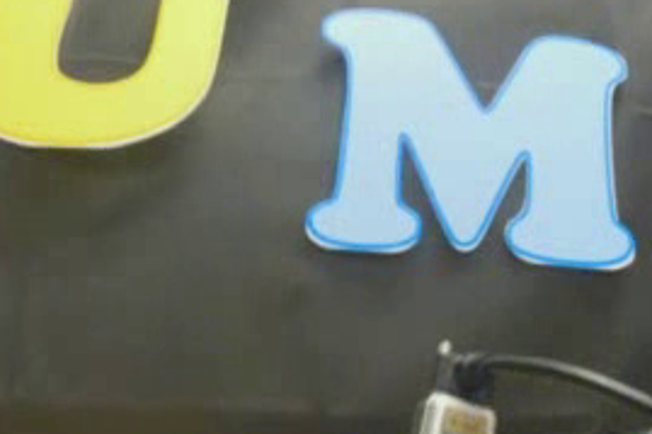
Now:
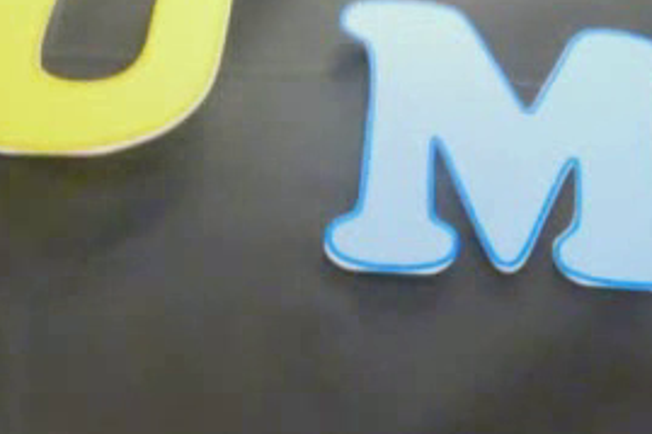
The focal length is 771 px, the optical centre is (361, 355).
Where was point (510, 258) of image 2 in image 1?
[467, 239]
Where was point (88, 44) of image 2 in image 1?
[99, 49]
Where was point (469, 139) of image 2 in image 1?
[433, 135]
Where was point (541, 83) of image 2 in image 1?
[499, 85]
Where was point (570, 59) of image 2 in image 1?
[527, 63]
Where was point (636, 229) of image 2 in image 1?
[580, 214]
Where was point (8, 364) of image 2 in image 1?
[29, 331]
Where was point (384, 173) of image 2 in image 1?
[358, 165]
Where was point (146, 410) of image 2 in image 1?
[150, 370]
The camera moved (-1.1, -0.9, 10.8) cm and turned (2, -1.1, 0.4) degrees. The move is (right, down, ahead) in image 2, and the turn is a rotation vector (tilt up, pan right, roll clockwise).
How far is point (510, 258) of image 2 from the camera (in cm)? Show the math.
In image 1: (467, 239)
Lens distortion: too large to triangulate
Estimated depth ≈ 70.1 cm
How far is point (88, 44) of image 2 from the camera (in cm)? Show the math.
In image 1: (99, 49)
Lens distortion: too large to triangulate
Estimated depth ≈ 67.8 cm
